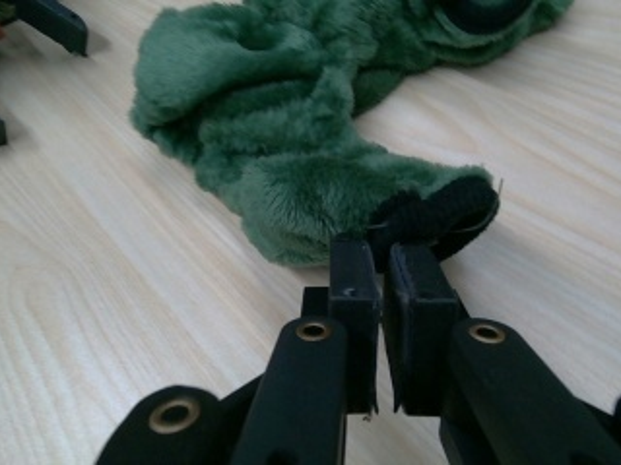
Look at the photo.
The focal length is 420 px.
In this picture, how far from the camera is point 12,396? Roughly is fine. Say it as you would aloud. fifteen centimetres
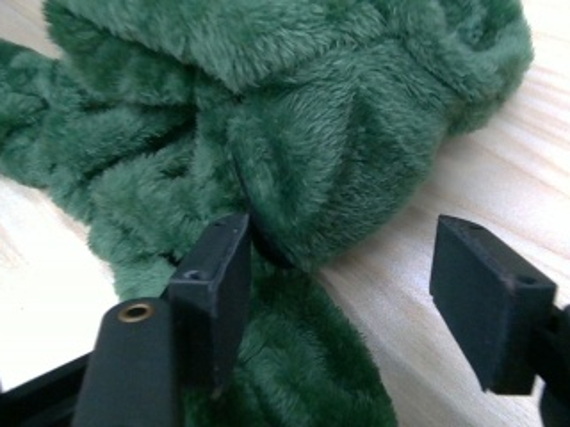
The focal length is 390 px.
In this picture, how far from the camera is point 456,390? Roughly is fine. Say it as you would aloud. eleven centimetres
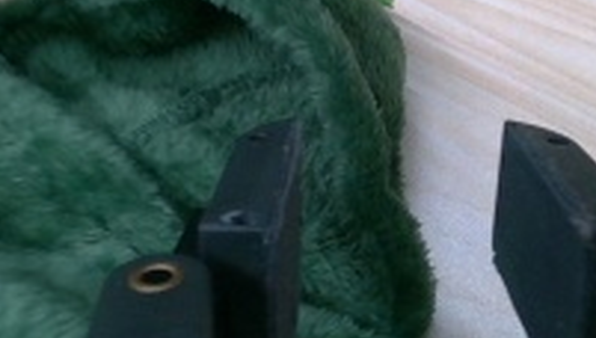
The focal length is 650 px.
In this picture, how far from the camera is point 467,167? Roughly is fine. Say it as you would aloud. sixteen centimetres
